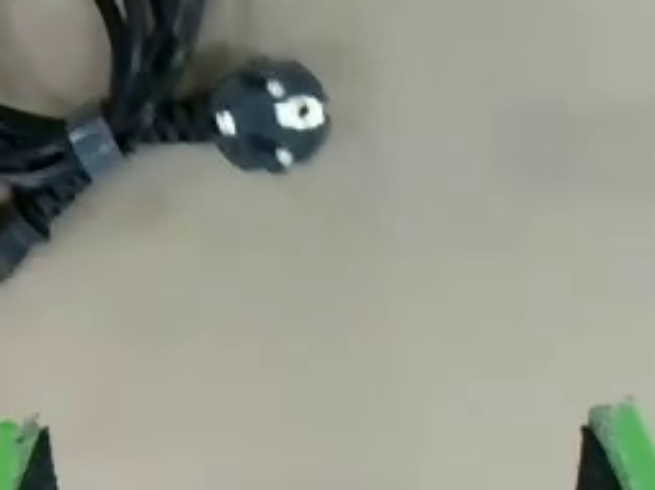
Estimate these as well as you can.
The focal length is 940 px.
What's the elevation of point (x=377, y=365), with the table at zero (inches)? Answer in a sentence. Its height is 0.0 inches.
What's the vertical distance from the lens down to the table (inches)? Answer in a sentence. The camera is at 12.1 inches.
